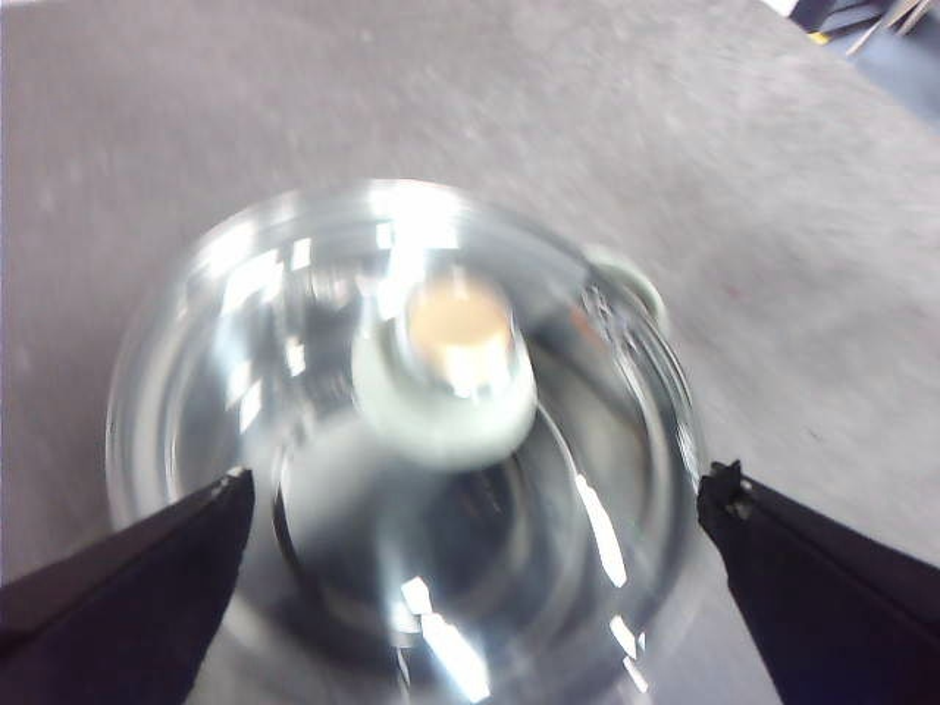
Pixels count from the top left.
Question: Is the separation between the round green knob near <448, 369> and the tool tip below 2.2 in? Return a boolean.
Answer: false

